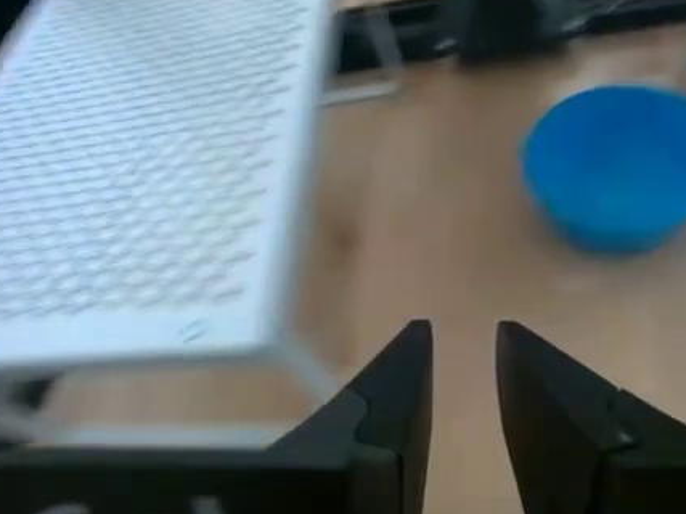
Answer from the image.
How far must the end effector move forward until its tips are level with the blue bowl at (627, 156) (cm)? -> 30.2
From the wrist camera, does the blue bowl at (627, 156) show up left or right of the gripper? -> right
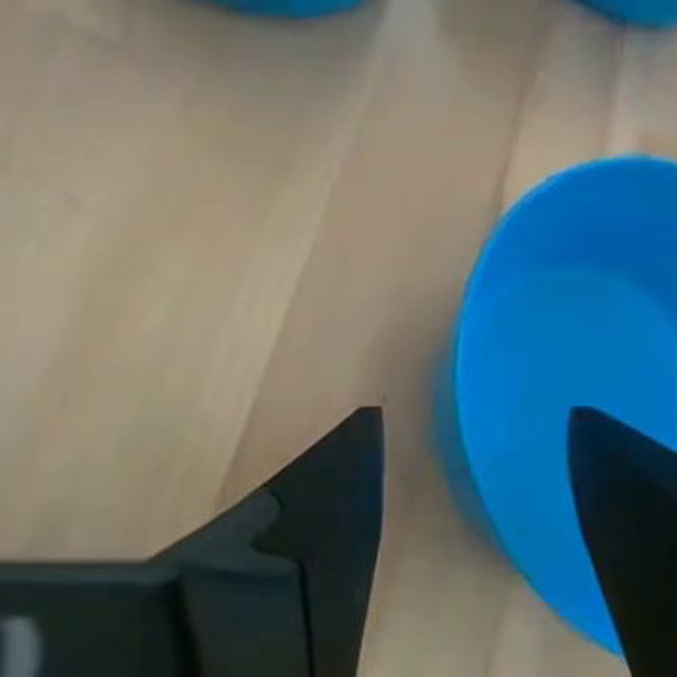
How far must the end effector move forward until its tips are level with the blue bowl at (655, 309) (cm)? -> 10.7
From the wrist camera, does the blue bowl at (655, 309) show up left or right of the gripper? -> right
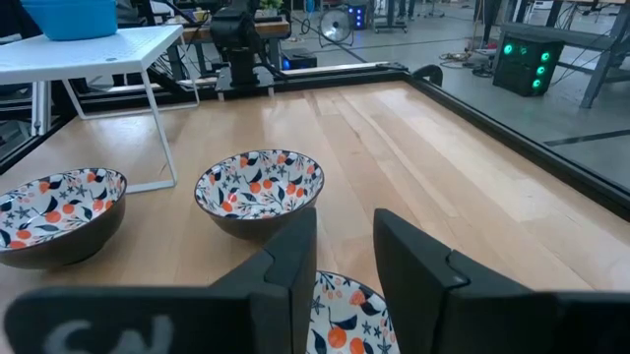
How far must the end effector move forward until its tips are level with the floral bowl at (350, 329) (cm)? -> 5.3
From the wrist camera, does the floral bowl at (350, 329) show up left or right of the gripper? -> right
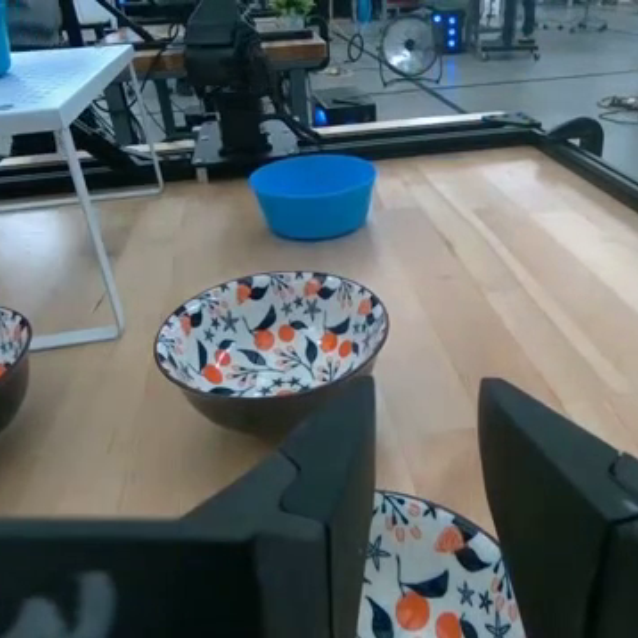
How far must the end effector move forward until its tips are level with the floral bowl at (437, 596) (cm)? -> 5.3
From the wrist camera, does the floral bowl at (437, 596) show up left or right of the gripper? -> right
